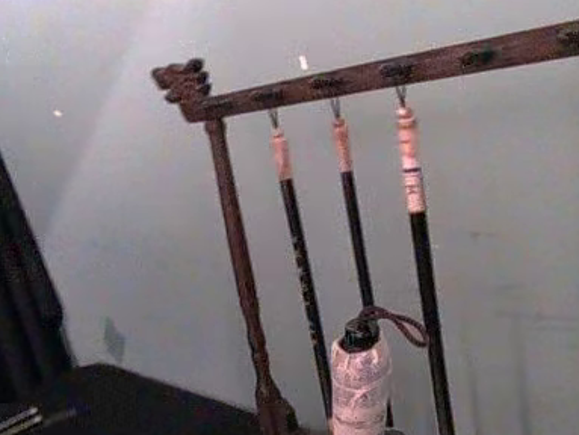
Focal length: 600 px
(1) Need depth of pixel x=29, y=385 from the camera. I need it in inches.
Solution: about 38.0 inches
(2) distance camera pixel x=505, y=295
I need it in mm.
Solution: about 413 millimetres
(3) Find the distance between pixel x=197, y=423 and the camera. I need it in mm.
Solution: about 678 millimetres
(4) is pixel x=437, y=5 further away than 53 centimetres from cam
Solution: no
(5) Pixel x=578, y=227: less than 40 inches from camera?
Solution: yes
